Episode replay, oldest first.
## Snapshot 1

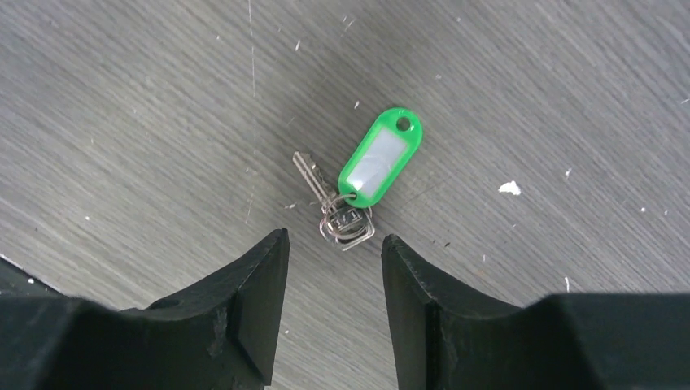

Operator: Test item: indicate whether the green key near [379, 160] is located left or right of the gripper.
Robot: right
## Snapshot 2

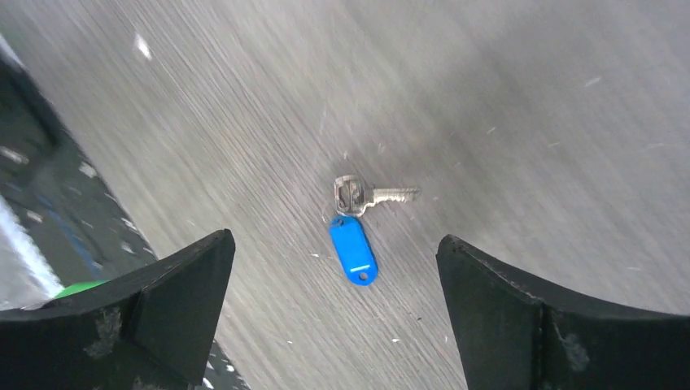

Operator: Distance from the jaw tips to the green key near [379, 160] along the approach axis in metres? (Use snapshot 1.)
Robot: 0.030 metres
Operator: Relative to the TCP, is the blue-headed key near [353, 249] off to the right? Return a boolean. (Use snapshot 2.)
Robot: true
